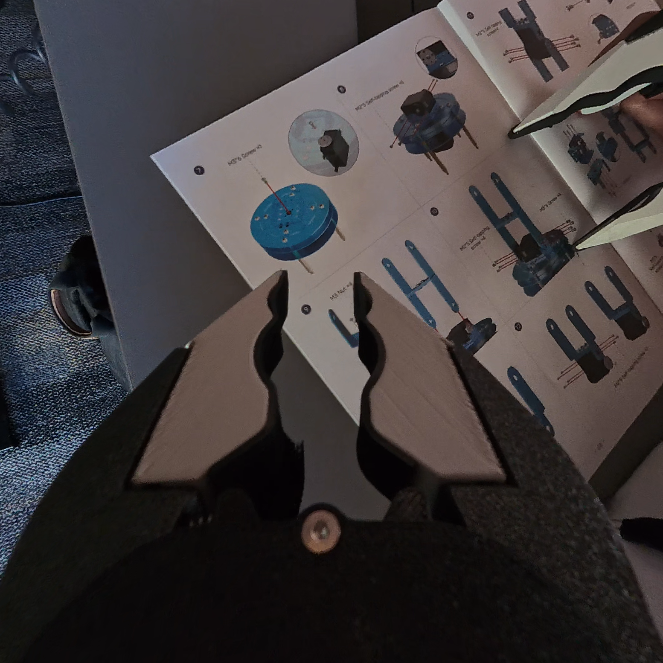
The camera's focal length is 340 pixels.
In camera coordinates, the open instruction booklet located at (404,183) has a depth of 196 mm.
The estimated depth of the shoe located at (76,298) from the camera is 426 mm.
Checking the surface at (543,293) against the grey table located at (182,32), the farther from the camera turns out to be the surface at (543,293).
